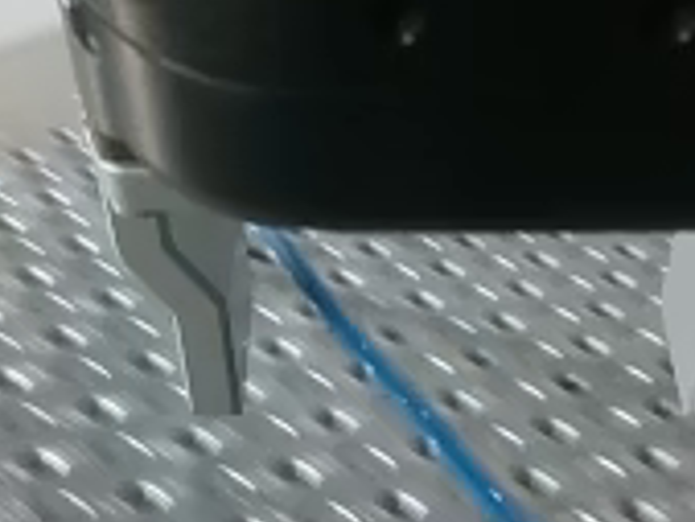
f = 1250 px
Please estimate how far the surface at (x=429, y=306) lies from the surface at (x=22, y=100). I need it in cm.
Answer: Roughly 16.0 cm
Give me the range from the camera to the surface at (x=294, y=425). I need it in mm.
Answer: Roughly 239 mm
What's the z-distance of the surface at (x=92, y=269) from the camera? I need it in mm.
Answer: Roughly 288 mm
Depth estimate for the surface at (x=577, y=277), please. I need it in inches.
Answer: Roughly 12.5 in
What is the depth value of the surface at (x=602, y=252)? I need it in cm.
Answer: Roughly 33.3 cm
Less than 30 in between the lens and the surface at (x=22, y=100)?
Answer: Yes
